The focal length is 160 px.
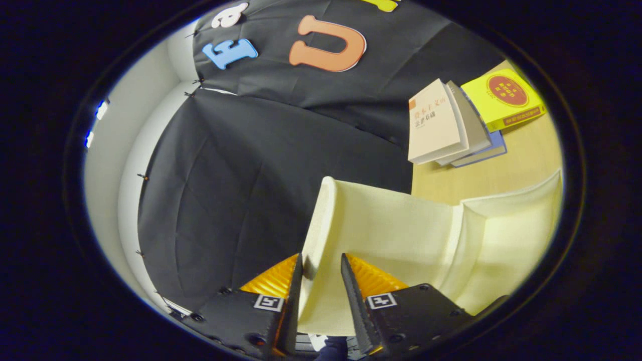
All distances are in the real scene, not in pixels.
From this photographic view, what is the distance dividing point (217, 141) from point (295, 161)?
55.5 cm

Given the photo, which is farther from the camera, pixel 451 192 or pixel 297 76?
pixel 297 76

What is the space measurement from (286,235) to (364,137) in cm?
75.5

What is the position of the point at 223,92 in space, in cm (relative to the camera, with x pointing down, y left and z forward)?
(-76.0, 74.2, 81.2)

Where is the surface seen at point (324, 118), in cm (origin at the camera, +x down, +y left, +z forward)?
(-42.1, 0.5, 84.7)

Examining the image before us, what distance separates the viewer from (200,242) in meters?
0.674

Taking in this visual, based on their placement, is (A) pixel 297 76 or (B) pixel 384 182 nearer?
(A) pixel 297 76

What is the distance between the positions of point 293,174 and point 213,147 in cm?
58.2

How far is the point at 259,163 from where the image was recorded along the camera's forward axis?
2.746 feet

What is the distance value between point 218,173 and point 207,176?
89mm

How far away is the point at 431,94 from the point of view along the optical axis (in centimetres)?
33.6

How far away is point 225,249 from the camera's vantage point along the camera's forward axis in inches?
28.54

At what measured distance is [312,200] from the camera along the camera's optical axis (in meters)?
0.841

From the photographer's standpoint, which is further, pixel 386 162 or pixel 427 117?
pixel 386 162

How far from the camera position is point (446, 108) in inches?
10.77

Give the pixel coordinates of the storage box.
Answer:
(506, 246)

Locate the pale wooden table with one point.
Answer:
[527,155]

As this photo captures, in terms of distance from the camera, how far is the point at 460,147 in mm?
249

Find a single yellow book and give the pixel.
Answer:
[501,98]

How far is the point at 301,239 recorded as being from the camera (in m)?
0.826
